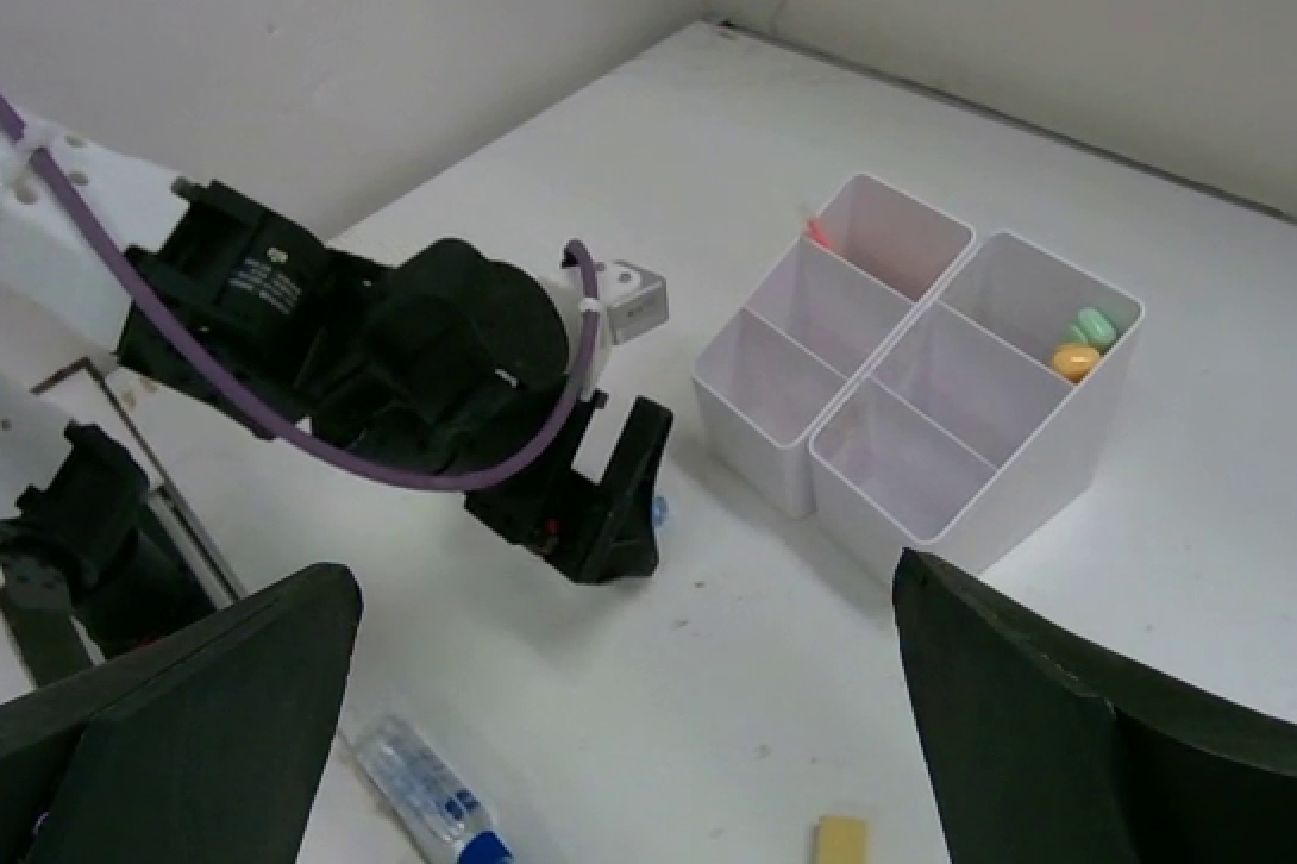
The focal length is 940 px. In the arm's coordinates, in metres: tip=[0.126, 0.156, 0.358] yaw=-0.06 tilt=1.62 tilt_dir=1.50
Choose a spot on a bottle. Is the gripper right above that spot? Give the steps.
Bottle: pixel (431, 800)
Where the gripper would land: below the image
Gap right in the image ≈ -0.171 m
Gap up in the image ≈ 0.112 m
Image right, in the arm's axes = (cos(yaw), sin(yaw)) = (cos(-0.06), sin(-0.06)) = (0.998, -0.060)
Image up, in the arm's axes = (-sin(yaw), cos(yaw)) = (0.060, 0.998)
Move = gap right × image right + gap up × image up = -0.171 × (0.998, -0.060) + 0.112 × (0.060, 0.998) = (-0.164, 0.122) m
Goal = tip + move = (0.126, 0.156) + (-0.164, 0.122) = (-0.038, 0.278) m
Length of the move = √((-0.164)² + 0.122²) = 0.204 m
Lined up (within 0.02 m)? 0.204 ≥ 0.02, so no
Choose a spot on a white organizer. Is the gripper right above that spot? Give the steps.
White organizer: pixel (881, 391)
Where the gripper would land: below the image
Gap right in the image ≈ 0.085 m
Gap up in the image ≈ 0.282 m
Image right, in the arm's axes = (cos(yaw), sin(yaw)) = (cos(-0.06), sin(-0.06)) = (0.998, -0.060)
Image up, in the arm's axes = (-sin(yaw), cos(yaw)) = (0.060, 0.998)
Move = gap right × image right + gap up × image up = 0.085 × (0.998, -0.060) + 0.282 × (0.060, 0.998) = (0.102, 0.276) m
Goal = tip + move = (0.126, 0.156) + (0.102, 0.276) = (0.228, 0.432) m
Length of the move = √(0.102² + 0.276²) = 0.294 m
Lined up (within 0.02 m)? 0.294 ≥ 0.02, so no
